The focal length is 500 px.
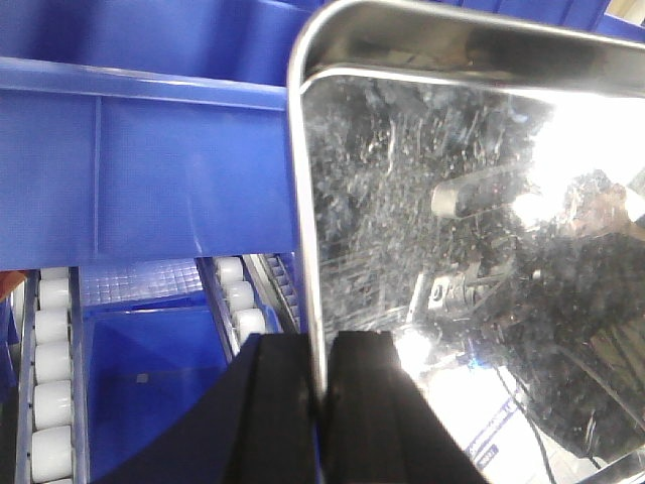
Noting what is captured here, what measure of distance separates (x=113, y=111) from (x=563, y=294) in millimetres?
295

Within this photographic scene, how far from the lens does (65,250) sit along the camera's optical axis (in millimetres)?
394

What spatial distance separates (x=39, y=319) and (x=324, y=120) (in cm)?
41.1

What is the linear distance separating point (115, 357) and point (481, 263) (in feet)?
4.07

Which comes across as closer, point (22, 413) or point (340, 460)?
point (340, 460)

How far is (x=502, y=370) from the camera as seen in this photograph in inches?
7.53

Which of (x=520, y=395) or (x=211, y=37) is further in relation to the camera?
(x=211, y=37)

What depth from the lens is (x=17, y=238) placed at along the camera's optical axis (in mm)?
370

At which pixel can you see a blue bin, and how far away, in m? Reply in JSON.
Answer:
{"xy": [152, 162], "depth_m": 0.382}

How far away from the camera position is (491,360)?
0.19m

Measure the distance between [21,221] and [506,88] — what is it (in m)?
0.34

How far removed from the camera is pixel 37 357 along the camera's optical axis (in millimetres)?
400

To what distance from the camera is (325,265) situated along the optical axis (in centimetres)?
15.7

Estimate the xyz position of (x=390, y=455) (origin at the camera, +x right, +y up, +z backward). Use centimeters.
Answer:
(1.2, -3.4, -7.4)

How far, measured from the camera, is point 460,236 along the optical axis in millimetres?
180

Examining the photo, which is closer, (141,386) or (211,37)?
(211,37)

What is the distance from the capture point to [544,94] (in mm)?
201

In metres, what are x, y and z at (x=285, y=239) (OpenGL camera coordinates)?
(-0.025, -0.018, -0.496)

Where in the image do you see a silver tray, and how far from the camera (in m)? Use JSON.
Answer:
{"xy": [454, 253], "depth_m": 0.178}
